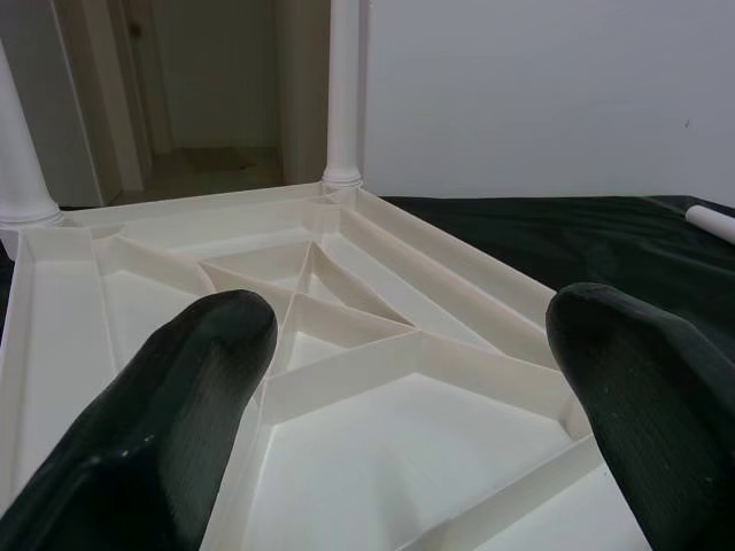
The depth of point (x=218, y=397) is 3 inches.
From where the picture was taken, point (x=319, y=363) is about 10 inches away.
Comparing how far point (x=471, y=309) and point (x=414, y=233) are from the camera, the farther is point (x=414, y=233).
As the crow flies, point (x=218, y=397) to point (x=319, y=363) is 8 inches.
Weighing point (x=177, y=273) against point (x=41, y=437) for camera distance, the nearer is point (x=41, y=437).
